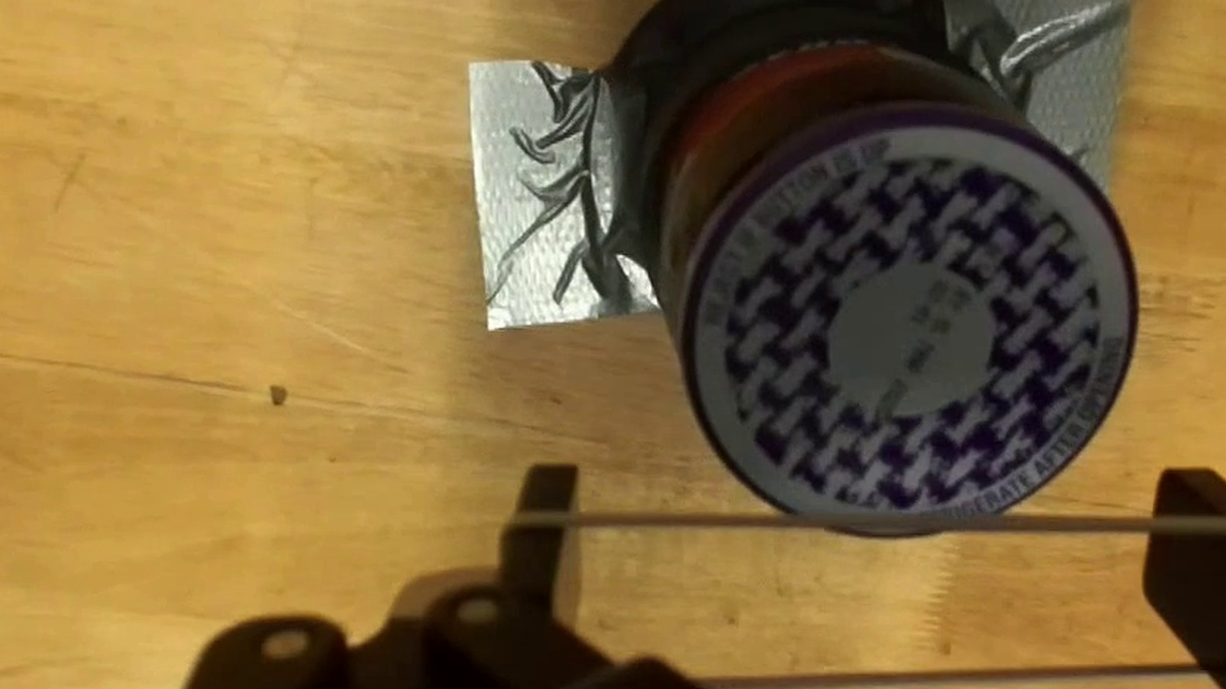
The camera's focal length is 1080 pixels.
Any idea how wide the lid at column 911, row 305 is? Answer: 0.065 m
